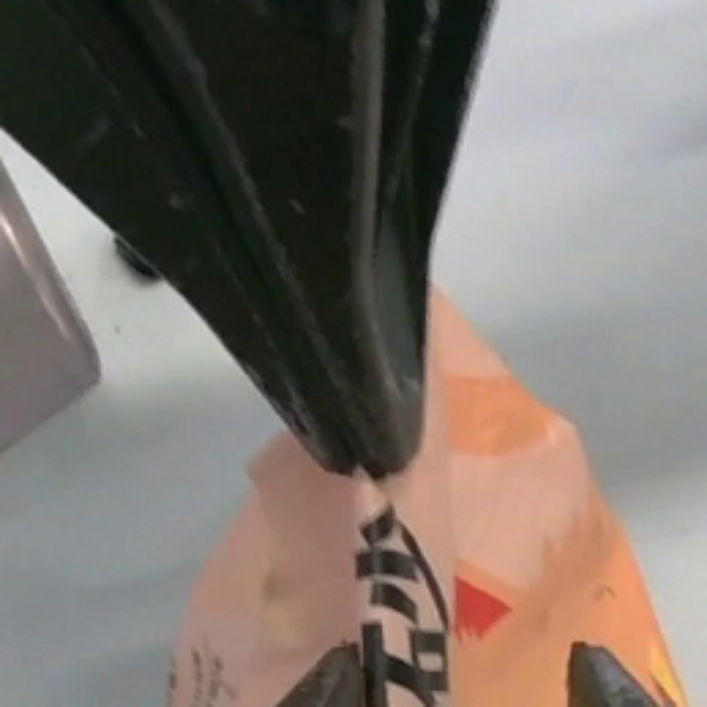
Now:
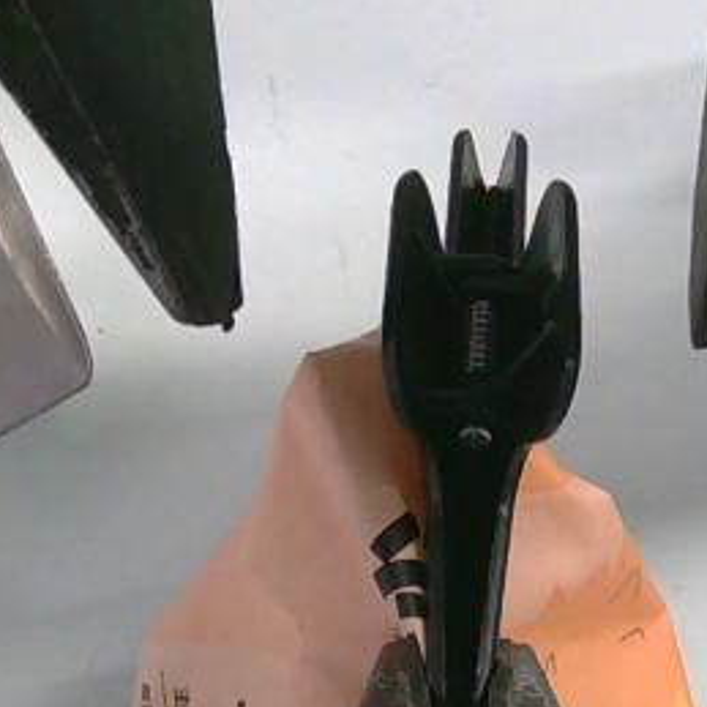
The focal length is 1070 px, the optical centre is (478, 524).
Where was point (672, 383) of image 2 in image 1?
[673, 329]
